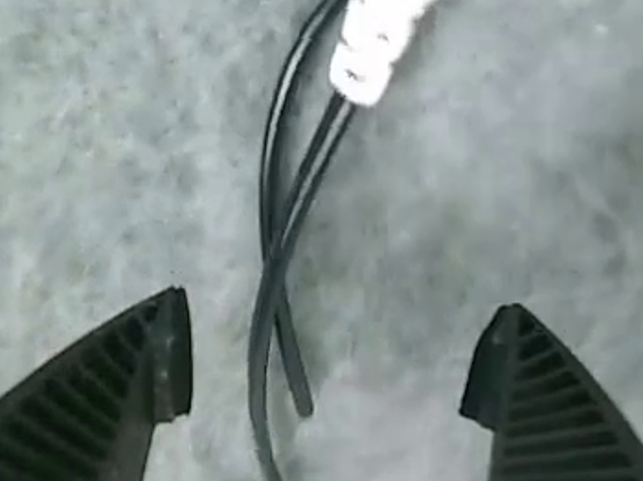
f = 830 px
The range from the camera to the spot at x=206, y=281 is 16.1 centimeters.
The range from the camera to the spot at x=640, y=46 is 14.8 centimeters.
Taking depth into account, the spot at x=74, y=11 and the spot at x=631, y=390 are 13.6 centimeters apart.
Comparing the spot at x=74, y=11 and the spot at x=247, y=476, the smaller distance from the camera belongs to the spot at x=74, y=11.
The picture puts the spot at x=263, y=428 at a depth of 17.5 centimeters.
